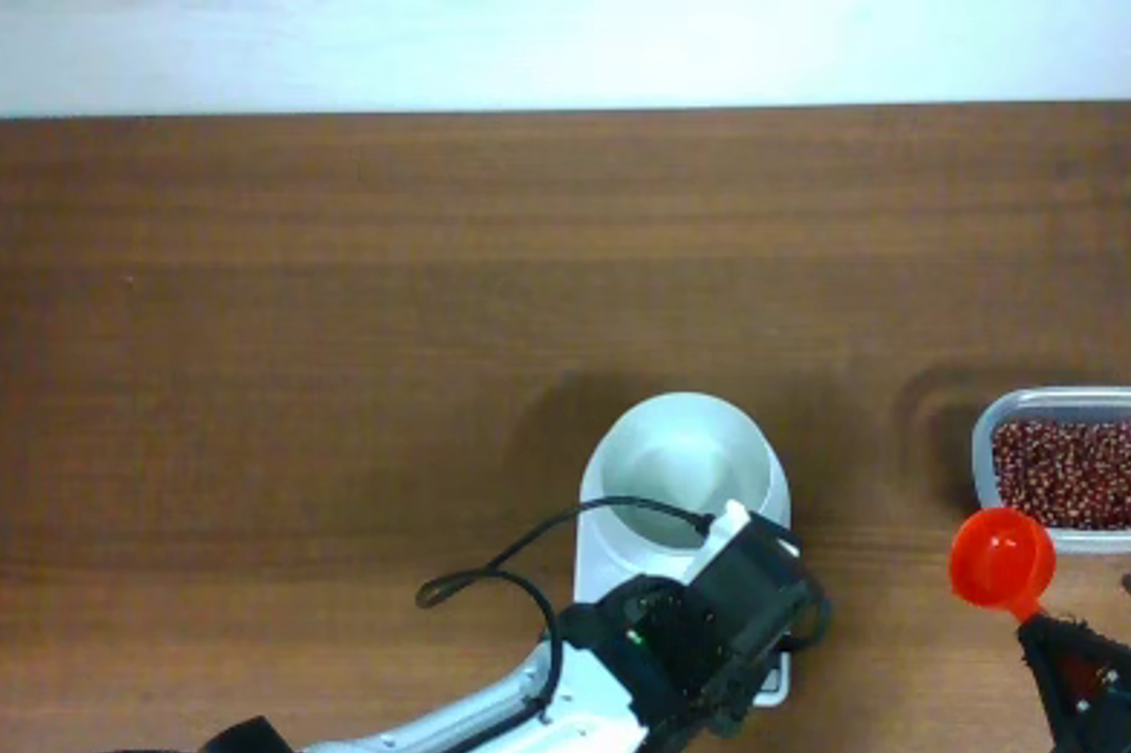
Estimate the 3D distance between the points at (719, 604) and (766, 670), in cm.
13.6
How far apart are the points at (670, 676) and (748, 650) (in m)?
0.07
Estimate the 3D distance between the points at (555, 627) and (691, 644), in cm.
7.4
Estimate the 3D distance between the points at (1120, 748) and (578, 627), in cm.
25.9
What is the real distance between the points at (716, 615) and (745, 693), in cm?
14.0
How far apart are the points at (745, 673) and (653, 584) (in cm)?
7.7
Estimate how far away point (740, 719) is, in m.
0.80
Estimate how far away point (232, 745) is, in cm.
46.3
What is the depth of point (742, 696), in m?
0.80
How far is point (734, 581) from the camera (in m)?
0.67
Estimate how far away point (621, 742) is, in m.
0.59
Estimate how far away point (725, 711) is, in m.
0.80
